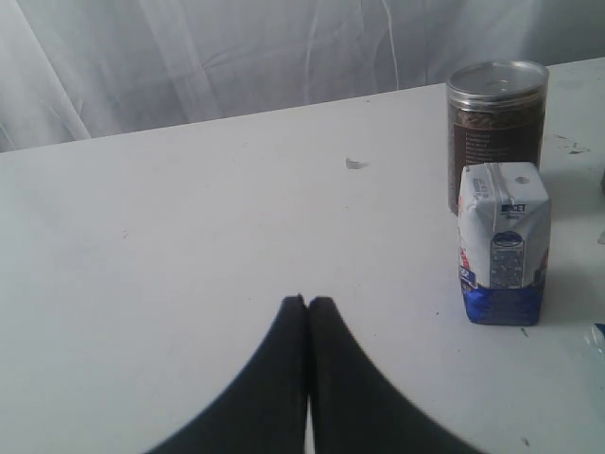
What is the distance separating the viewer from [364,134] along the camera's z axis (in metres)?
0.60

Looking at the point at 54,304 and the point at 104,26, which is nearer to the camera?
the point at 54,304

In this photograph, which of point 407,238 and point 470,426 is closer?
point 470,426

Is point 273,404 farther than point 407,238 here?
No

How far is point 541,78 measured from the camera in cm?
34.8

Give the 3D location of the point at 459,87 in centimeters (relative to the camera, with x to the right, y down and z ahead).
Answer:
(12.2, -9.1, 36.1)

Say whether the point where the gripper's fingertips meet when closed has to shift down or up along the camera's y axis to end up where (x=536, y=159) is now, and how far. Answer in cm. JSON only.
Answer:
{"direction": "up", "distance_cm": 6.9}

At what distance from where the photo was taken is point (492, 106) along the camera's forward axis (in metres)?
0.34

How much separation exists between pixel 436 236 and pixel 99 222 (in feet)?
1.22

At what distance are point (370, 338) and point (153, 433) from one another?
0.15 m

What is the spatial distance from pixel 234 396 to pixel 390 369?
9.90 inches

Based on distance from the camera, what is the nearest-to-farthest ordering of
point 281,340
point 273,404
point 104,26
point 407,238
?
1. point 273,404
2. point 281,340
3. point 407,238
4. point 104,26

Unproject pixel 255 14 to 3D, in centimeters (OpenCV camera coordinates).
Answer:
(-7.5, -30.6, 75.1)

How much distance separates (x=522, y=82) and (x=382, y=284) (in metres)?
0.18

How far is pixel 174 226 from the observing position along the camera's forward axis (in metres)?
0.50

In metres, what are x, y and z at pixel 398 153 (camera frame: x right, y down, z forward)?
(0.112, -0.060, 0.542)

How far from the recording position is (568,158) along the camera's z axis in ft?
1.55

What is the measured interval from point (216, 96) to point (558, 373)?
692 millimetres

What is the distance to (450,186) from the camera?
419 mm

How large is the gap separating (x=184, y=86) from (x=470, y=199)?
2.175ft

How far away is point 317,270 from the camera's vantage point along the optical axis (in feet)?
1.30

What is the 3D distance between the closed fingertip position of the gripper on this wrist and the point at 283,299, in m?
0.26

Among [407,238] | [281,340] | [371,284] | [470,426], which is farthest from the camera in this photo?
[407,238]

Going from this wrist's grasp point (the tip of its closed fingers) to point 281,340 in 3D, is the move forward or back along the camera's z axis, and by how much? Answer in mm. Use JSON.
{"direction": "back", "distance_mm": 28}

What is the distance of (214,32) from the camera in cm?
77.2

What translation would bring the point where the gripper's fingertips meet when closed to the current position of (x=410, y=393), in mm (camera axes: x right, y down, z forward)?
(65, 83, 167)

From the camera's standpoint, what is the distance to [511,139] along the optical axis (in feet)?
1.16
